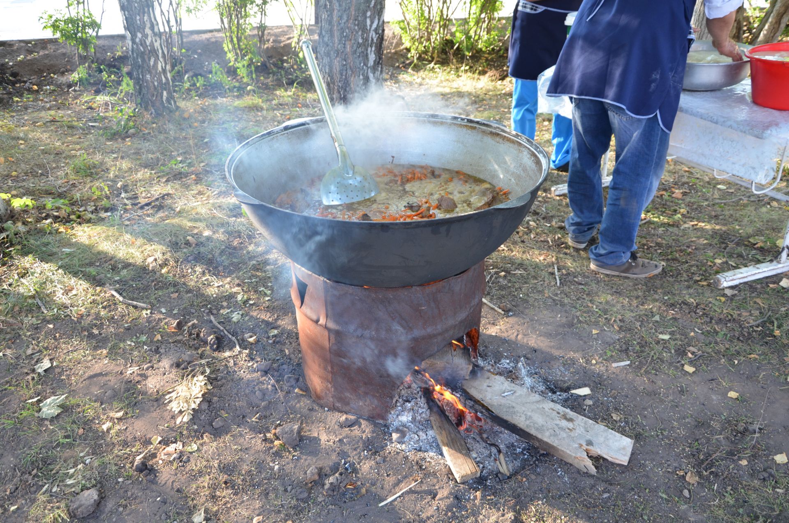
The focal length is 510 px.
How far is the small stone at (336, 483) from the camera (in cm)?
217.2
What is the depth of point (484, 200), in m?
2.28
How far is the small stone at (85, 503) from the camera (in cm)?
207.8
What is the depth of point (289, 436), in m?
2.38
